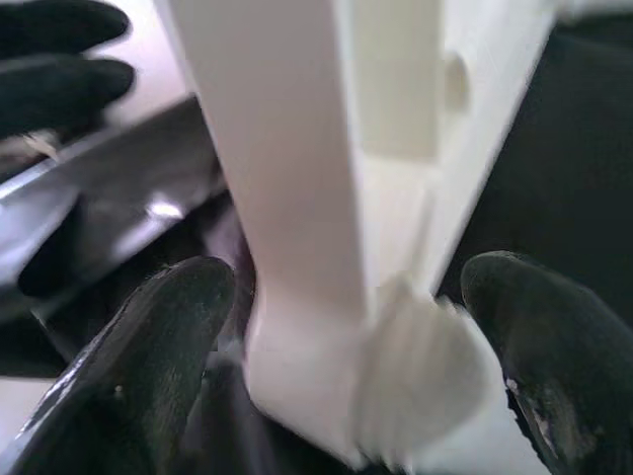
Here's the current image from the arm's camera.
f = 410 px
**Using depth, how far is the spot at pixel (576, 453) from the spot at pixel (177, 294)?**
2.8 inches

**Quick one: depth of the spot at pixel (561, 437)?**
2.6 inches

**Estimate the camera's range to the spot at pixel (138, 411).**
2.4 inches

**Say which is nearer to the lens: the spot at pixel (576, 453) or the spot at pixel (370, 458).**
the spot at pixel (576, 453)

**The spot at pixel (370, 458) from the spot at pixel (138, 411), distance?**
2.6 inches

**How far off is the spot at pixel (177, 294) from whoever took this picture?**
3.0 inches

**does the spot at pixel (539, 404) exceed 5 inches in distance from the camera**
no

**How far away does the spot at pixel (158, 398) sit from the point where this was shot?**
2.6 inches

